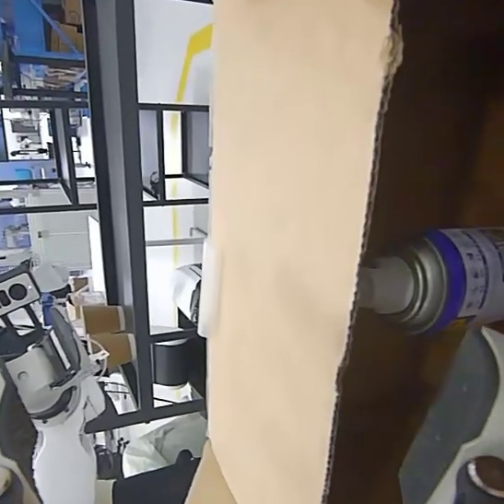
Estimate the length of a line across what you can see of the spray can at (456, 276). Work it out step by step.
Physical span ~ 3.7 cm
Opposite edges: (450, 229), (462, 321)
Apparent span = sqrt((462 - 450)**2 + (321 - 229)**2) = 93 px
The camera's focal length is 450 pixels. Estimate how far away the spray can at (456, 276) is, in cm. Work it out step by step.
Depth = focal length * physical span / apparent span = 450 * 3.7 / 93 = 17.9 cm
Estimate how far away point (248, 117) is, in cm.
16.6
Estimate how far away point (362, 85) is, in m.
0.107
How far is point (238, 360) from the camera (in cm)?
20.4
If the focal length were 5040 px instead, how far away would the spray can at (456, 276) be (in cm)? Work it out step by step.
Depth = focal length * physical span / apparent span = 5040 * 3.7 / 93 = 200.5 cm
